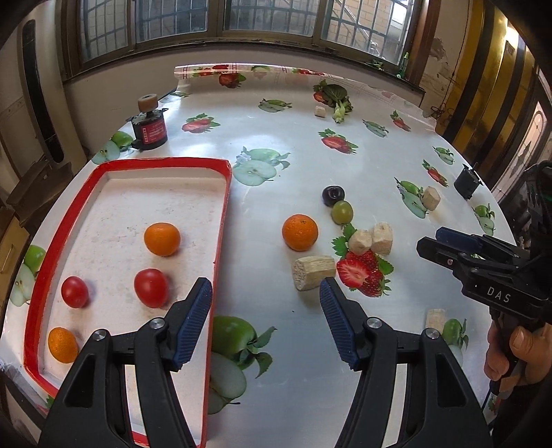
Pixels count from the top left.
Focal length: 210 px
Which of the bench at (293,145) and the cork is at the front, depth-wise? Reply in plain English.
That's the cork.
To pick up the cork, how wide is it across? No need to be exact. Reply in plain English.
I'd say 40 millimeters.
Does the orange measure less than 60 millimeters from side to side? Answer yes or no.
Yes
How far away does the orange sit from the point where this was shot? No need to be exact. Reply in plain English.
198 millimeters, roughly.
